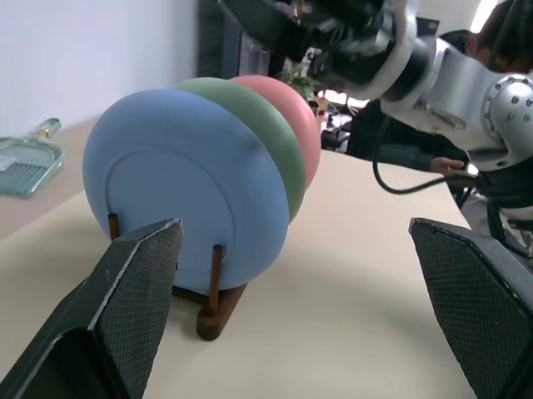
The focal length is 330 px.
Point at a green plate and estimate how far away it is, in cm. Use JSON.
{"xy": [258, 114], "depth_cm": 27.5}
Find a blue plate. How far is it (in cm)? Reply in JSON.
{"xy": [169, 154], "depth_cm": 22.9}
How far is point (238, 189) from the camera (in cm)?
22.6
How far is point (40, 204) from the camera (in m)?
0.439
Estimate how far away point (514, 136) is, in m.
0.248
